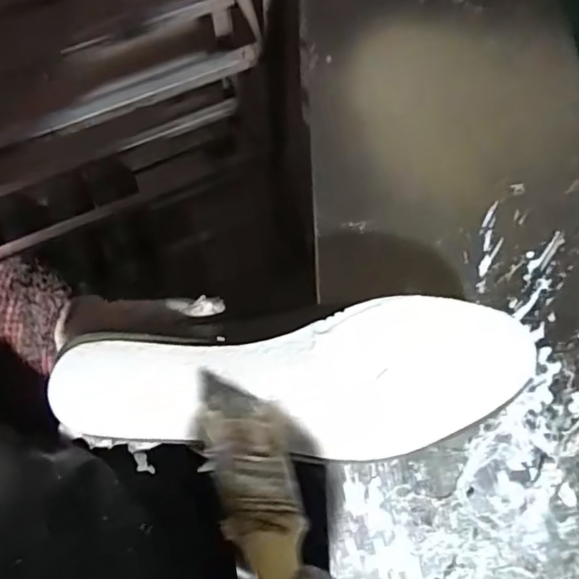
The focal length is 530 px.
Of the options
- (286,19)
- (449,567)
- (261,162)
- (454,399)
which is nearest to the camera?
(454,399)

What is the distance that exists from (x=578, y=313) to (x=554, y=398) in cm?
6.3

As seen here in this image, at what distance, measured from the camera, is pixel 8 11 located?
0.704 metres

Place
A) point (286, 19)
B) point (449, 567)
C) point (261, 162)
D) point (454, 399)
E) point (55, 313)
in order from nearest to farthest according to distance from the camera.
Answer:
point (454, 399), point (449, 567), point (55, 313), point (286, 19), point (261, 162)

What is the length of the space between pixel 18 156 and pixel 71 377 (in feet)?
2.082

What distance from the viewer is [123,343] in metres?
0.297

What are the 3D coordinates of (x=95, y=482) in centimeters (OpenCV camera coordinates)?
(-12.0, 11.9, 32.7)

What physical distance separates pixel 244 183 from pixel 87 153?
0.400m

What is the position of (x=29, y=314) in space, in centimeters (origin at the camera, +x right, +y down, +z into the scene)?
(-16.6, 1.6, 34.0)

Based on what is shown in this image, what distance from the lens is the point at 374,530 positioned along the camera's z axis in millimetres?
319

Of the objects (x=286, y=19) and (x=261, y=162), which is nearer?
(x=286, y=19)

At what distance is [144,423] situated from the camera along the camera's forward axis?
11.46 inches

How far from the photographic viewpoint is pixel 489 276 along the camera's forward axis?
0.369 metres

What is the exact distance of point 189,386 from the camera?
28.7 cm

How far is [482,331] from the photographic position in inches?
11.14

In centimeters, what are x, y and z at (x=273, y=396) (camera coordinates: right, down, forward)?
(-0.8, 5.5, 27.6)

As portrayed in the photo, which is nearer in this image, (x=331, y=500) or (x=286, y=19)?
(x=331, y=500)

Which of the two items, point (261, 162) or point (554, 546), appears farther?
point (261, 162)

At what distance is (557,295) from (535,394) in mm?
73

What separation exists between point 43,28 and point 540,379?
739 mm

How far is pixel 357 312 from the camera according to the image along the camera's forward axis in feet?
0.918

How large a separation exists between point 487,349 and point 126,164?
0.970 metres

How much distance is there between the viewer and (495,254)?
37.5 cm
